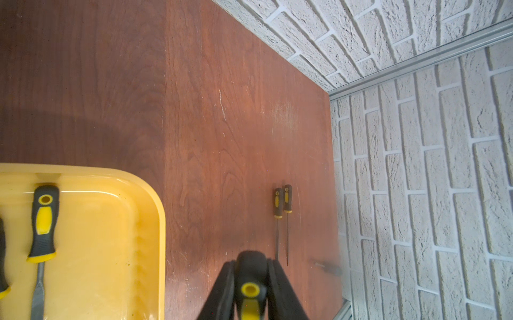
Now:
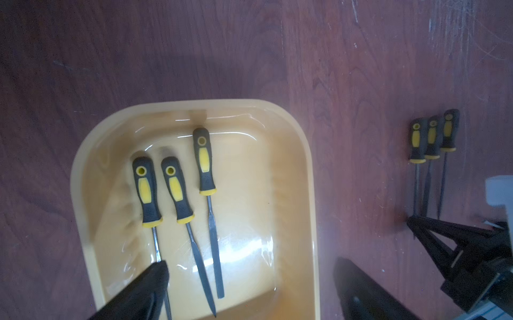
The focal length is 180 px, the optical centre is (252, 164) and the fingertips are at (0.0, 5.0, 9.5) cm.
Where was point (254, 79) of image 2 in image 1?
[130, 145]
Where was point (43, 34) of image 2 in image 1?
out of view
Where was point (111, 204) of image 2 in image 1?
out of view
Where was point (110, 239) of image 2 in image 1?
out of view
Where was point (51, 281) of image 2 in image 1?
out of view
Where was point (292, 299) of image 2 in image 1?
out of view
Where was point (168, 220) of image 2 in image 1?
out of view
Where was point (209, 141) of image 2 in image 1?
[57, 200]
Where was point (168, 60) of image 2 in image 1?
[22, 113]
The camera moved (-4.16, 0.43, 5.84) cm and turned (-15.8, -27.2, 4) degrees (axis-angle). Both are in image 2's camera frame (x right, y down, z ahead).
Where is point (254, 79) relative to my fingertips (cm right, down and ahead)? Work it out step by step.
Same point in image 1: (130, 145)
Lens distortion: small
Without the rotation = (130, 145) rotated by (15.8, 27.2, -4) degrees = (225, 104)
Shift in x = 225 − 254 = -29 px
Pixels from centre = 225 − 252 = -27 px
Depth = (focal length × move right − pixels from centre × move ahead) / shift = (180 × (-4.16) − (-27) × 5.84) / (-29) = (-748.8 − (-157.68)) / (-29) = -591.12 / (-29) = 20.4 cm
Right of the camera ≈ 0.2 cm
Down from the camera ≈ -9.2 cm
From the fingertips = (right, down, depth) − fingertips = (0.2, -9.2, 20.4) − (0.0, 5.0, 9.5) = (0.2, -14.2, 10.9) cm
Would closing now pinch that exact spot? no
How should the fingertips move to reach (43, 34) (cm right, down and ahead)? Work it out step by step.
Same point in image 1: out of view, so can't triangulate
Depth ≈ 14.6 cm
Right of the camera ≈ -16.9 cm
Down from the camera ≈ -10.0 cm
From the fingertips = (right, down, depth) − fingertips = (-16.9, -10.0, 14.6) − (0.0, 5.0, 9.5) = (-16.9, -15.0, 5.1) cm
Would closing now pinch that exact spot? no
